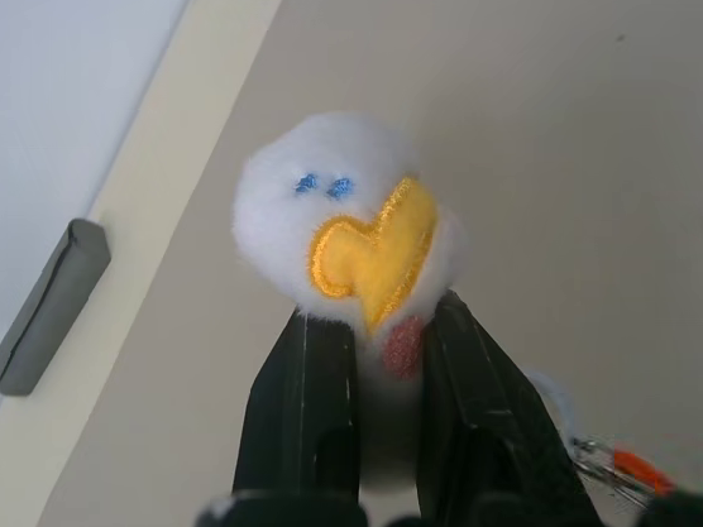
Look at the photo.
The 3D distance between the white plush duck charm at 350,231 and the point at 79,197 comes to 593 millimetres.
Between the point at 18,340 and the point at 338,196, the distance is 500 millimetres.
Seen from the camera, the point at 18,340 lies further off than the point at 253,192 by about 375 millimetres.
